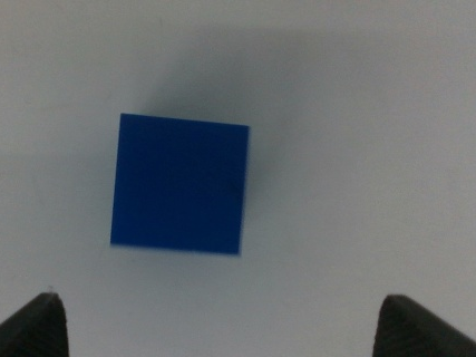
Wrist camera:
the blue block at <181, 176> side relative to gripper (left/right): Left.
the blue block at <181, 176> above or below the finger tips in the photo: Above.
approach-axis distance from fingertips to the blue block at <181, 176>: 7.8 cm.
